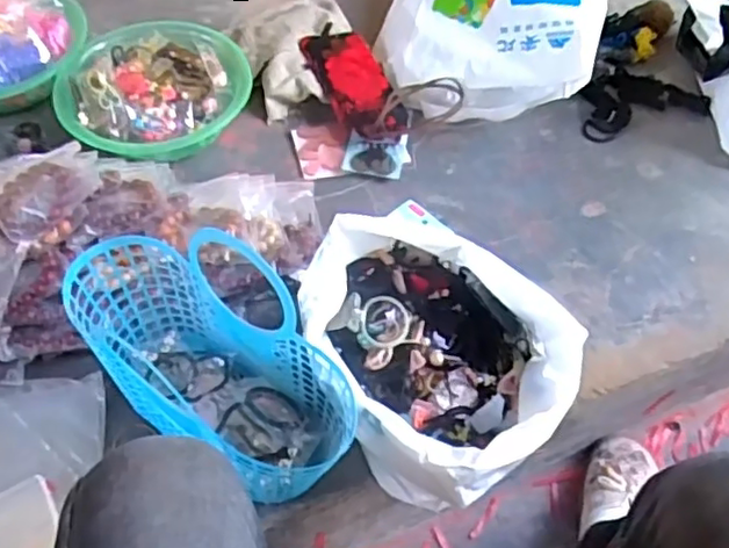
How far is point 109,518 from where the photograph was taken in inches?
17.29

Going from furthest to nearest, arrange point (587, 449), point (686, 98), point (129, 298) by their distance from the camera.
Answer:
point (686, 98), point (587, 449), point (129, 298)

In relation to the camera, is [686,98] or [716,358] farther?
[686,98]

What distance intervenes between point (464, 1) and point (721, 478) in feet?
2.444

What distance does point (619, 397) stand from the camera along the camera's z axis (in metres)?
0.788

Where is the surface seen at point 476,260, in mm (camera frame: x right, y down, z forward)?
(109, -13, 698)

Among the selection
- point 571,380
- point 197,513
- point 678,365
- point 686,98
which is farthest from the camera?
point 686,98

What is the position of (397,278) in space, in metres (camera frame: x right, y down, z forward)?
(0.034, 0.004, 0.738)

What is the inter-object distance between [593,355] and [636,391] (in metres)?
0.071

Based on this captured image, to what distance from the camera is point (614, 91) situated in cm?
101.0

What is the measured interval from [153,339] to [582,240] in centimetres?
51.0

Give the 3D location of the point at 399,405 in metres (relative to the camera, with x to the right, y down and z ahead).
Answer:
(0.034, 0.127, 0.695)

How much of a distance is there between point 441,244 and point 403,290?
0.068m

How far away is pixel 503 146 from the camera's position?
96.0 cm

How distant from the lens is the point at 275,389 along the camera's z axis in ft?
2.305

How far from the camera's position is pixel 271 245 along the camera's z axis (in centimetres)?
78.9

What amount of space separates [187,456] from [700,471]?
0.328 metres

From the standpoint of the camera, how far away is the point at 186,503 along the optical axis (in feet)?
1.496

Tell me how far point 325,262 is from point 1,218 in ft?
1.096

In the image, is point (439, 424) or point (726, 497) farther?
point (439, 424)

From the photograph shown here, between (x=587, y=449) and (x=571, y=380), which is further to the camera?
(x=587, y=449)

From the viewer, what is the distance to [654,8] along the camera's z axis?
108.6 cm

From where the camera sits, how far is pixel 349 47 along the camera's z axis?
1.011 meters
